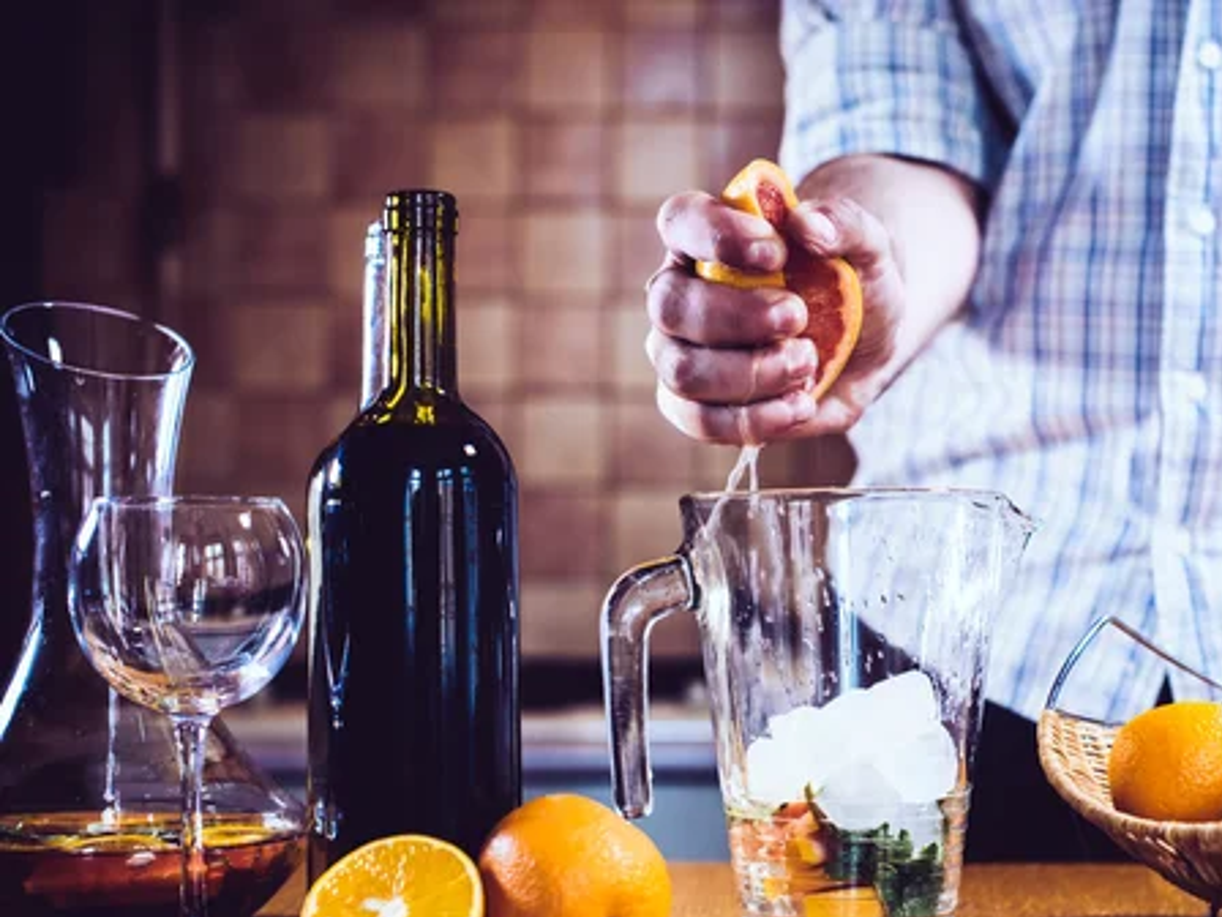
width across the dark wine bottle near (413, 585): 8.2 cm
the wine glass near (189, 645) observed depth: 107.3 cm
